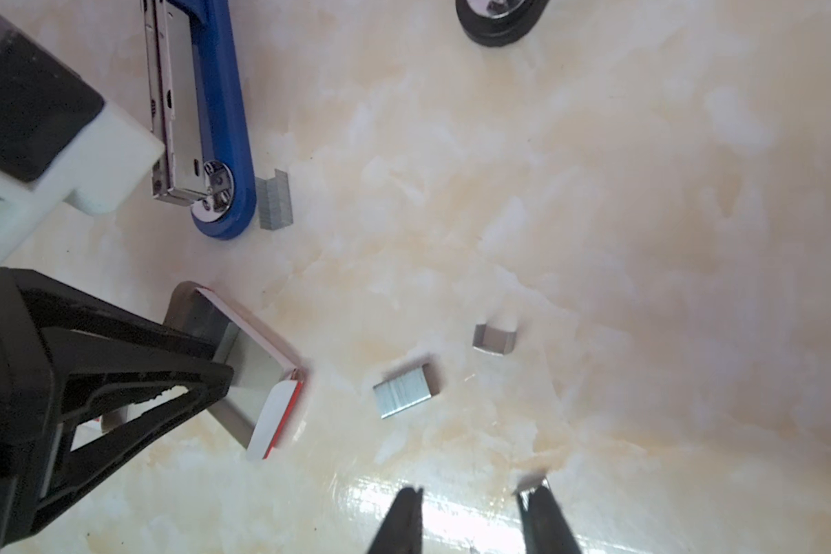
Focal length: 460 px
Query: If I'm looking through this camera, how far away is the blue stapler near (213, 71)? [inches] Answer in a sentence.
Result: In this image, the depth of the blue stapler near (213, 71) is roughly 9.2 in.
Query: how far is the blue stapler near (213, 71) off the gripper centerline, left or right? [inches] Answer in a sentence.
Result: The left/right gap between the gripper fingers and the blue stapler near (213, 71) measures 5.0 in to the left.
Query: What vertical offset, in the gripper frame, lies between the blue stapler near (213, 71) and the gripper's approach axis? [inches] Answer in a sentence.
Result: For the arm to point straight at the blue stapler near (213, 71), its up/down shift in the gripper's own frame is 2.3 in up.
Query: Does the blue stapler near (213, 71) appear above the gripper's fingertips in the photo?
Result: Yes.
